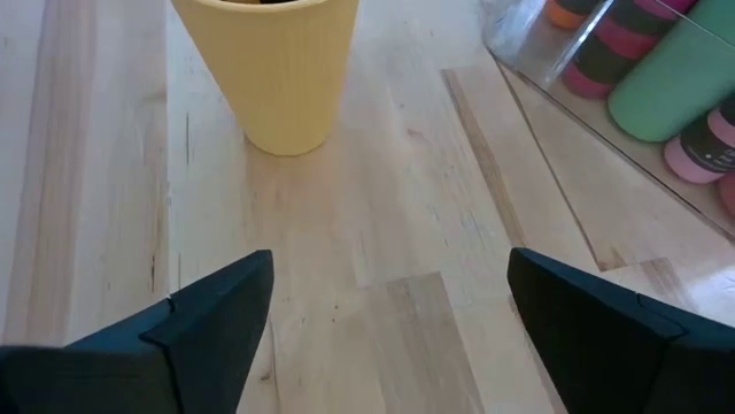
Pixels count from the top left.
With left and right reversed by mistake, which of the yellow cup at (x=273, y=46) or the bottle at (x=639, y=21) would be picked as 'the one on the left'? the bottle
Moving sideways, through which edge could the bottle at (x=639, y=21) leave the frame only after the longer trip: left or right? left
If a function returns true when its first argument is nearer the camera, does `check(the yellow cup at (x=273, y=46), the bottle at (x=639, y=21))` return true? yes
